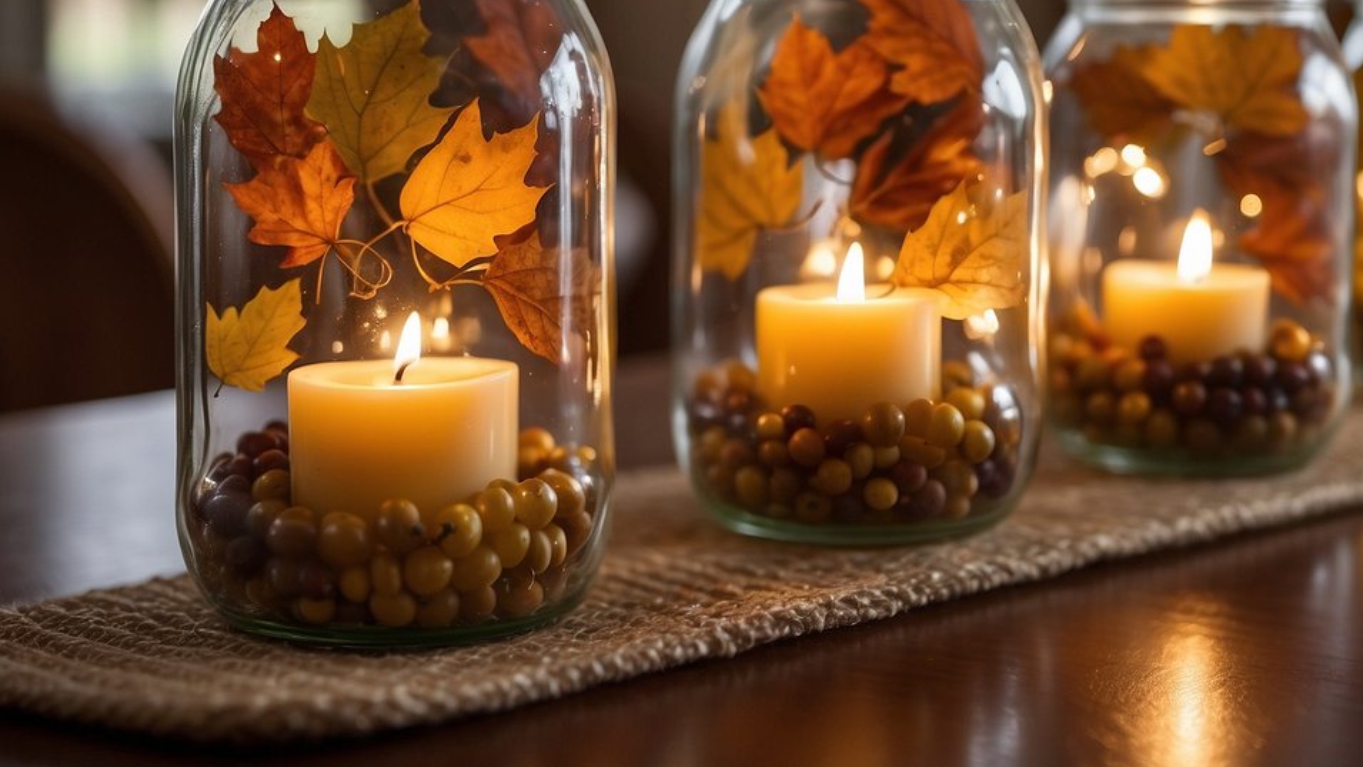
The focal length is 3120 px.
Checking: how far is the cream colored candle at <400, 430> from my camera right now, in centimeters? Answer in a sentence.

Along the camera's viewing axis, the cream colored candle at <400, 430> is 68.1 cm out.

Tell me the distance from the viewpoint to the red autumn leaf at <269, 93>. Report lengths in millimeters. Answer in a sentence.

In this image, the depth of the red autumn leaf at <269, 93> is roughly 692 mm.

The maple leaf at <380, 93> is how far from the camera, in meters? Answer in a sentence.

The maple leaf at <380, 93> sits 0.691 m from the camera.

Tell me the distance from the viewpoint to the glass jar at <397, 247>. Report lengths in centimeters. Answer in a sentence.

From where the picture was taken, the glass jar at <397, 247> is about 70.7 cm away.

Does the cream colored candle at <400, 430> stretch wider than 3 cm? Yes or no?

Yes.

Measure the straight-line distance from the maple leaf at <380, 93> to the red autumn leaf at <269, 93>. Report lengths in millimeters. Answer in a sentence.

The actual distance between the maple leaf at <380, 93> and the red autumn leaf at <269, 93> is close to 25 mm.

